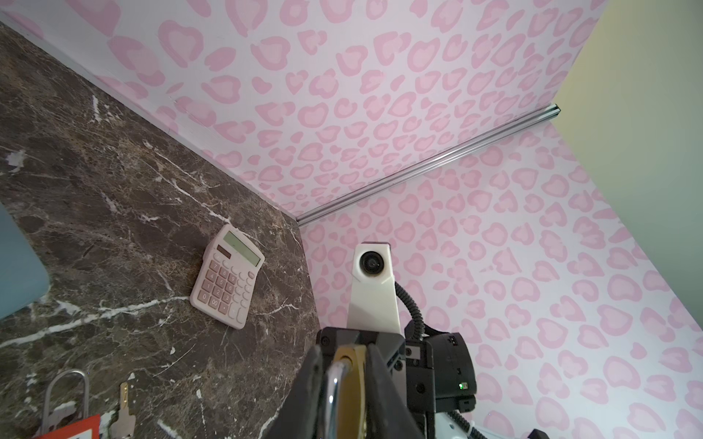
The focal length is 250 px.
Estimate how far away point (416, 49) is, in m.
0.509
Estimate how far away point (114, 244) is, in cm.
30.2
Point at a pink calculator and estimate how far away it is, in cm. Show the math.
Location: (233, 259)
Opposite edges: (215, 317), (242, 233)
Apparent span = sqrt((242 - 215)^2 + (317 - 233)^2) = 88 px
True span: about 14.8 cm
Depth = focal length * true span / apparent span = 250 * 14.8 / 88 = 42.0 cm
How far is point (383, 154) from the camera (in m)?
0.781
